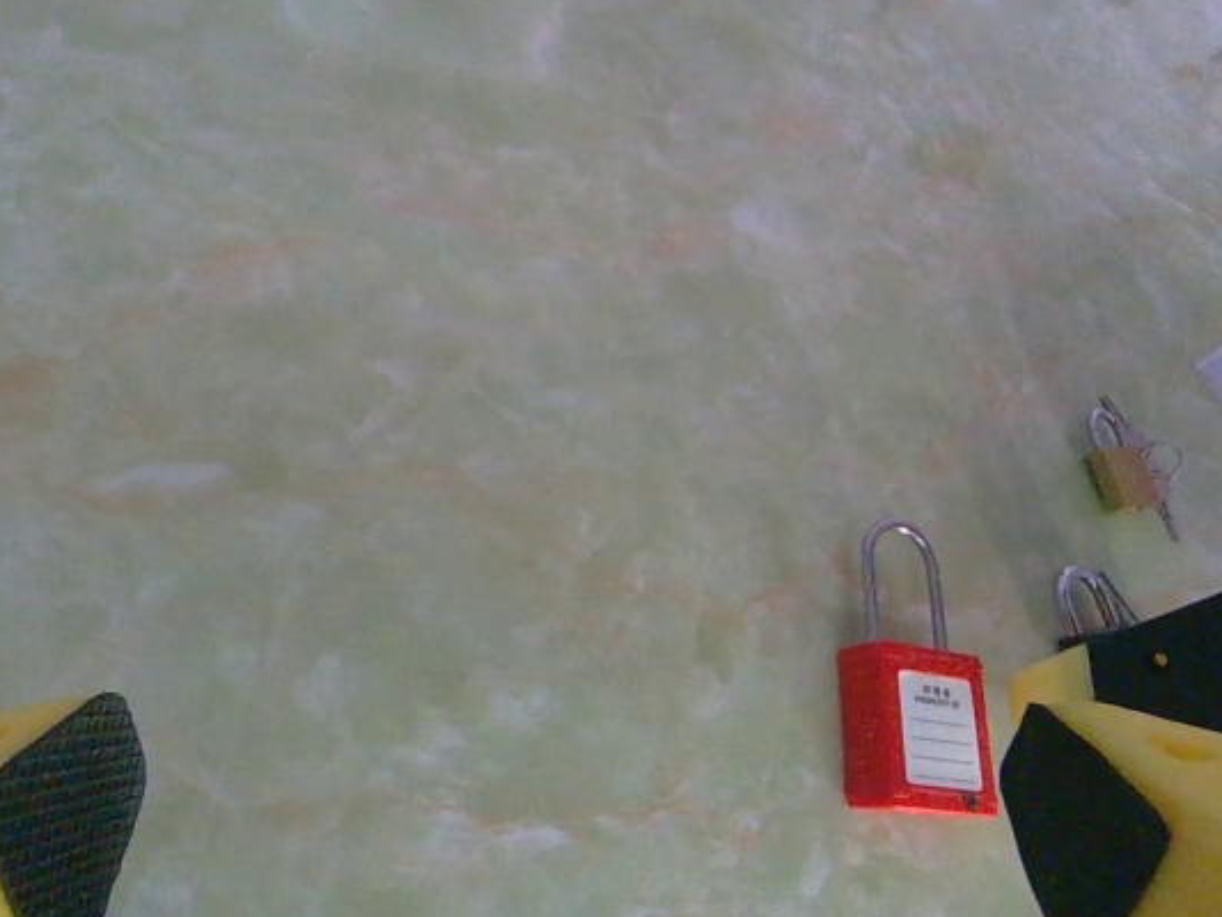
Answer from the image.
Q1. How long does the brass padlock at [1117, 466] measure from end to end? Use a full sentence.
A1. Judging from the image, the brass padlock at [1117, 466] is about 4.5 cm long.

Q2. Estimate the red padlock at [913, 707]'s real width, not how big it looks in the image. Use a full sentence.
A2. To fit around the red padlock at [913, 707], the fingers should spread 4.2 cm.

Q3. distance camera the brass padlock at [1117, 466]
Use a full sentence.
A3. The brass padlock at [1117, 466] sits 34.9 cm from the camera.

